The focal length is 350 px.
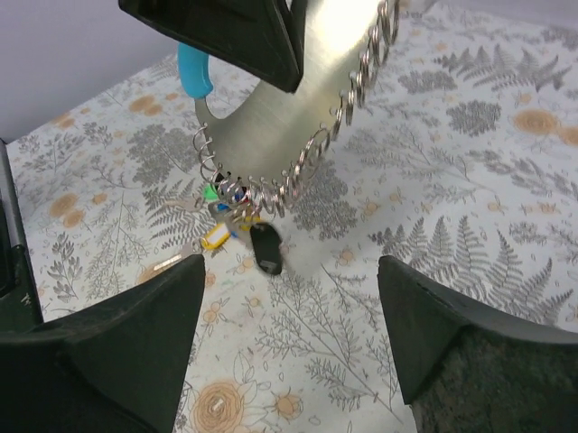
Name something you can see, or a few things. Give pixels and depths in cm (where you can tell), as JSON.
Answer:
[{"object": "yellow tag", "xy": [218, 237], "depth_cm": 36.0}, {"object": "black fob", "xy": [265, 250]}]

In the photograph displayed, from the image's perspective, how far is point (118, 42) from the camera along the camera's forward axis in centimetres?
65.6

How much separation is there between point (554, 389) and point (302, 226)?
0.302m

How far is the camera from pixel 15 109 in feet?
2.049

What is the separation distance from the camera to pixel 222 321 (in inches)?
12.14

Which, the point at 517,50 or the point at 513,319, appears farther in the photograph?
the point at 517,50

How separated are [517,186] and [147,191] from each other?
406 millimetres

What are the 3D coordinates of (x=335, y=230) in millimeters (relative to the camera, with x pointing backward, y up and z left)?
(-340, -10, -41)

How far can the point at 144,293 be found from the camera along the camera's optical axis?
0.099 m

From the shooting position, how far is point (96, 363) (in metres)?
0.068

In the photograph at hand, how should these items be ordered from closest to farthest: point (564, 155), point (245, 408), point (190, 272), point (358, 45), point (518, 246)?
point (190, 272), point (358, 45), point (245, 408), point (518, 246), point (564, 155)

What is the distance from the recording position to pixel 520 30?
0.472 m

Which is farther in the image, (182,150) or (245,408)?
(182,150)

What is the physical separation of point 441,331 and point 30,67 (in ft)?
2.522

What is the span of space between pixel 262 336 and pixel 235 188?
133 mm

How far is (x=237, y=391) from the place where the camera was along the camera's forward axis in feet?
0.884

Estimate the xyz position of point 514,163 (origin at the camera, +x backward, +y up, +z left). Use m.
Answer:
(-0.341, 0.055, -0.216)

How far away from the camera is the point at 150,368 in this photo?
0.305 ft
